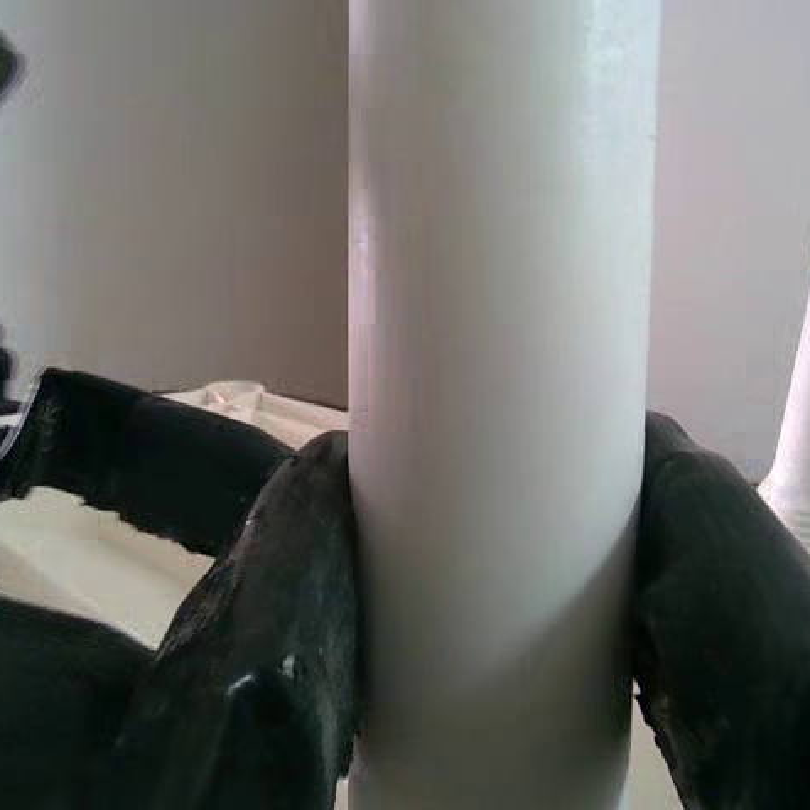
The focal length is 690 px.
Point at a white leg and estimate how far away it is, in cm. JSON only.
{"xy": [502, 117], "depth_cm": 6.2}
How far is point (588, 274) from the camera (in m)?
0.065
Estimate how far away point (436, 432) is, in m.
0.066
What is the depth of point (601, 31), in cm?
6.3
